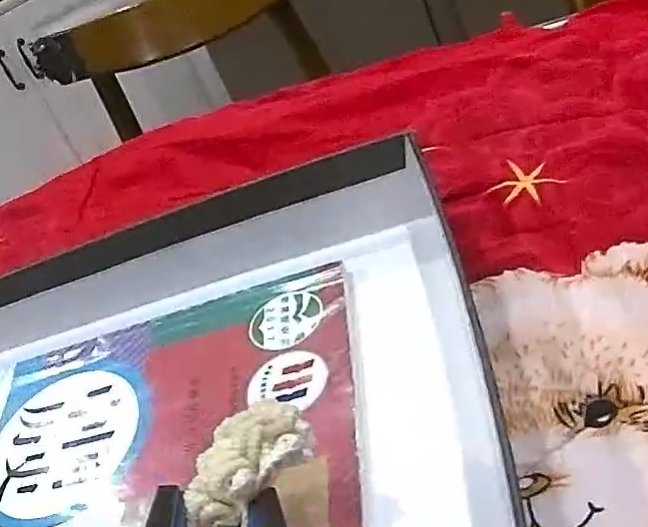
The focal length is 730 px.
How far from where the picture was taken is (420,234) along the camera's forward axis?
0.939 ft

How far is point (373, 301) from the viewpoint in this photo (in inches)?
10.78

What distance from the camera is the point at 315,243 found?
12.26 inches

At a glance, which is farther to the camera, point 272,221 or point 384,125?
point 384,125

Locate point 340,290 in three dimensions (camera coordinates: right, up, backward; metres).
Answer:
(0.006, -0.010, -0.285)

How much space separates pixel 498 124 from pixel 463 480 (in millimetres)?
200

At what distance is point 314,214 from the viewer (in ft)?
1.019

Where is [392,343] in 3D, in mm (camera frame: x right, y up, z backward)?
(24, -27, -253)

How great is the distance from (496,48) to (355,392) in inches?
10.01

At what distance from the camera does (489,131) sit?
0.349 m

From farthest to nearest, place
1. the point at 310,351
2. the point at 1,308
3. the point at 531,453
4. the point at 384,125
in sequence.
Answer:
1. the point at 384,125
2. the point at 1,308
3. the point at 310,351
4. the point at 531,453

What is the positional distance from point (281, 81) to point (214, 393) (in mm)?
1190

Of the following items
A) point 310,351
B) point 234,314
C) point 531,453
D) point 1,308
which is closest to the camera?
point 531,453

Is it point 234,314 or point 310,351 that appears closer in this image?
point 310,351

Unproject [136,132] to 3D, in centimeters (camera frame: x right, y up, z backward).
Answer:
(-30.0, 21.7, -118.1)

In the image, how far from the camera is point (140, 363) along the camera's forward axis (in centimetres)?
29.6

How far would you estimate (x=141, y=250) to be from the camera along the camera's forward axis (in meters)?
0.324

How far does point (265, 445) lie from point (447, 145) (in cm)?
23.5

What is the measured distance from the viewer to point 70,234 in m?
0.437

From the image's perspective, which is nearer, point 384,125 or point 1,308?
point 1,308

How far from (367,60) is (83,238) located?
1.043 m

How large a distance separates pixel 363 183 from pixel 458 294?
0.094 meters

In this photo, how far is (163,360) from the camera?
29.2 cm
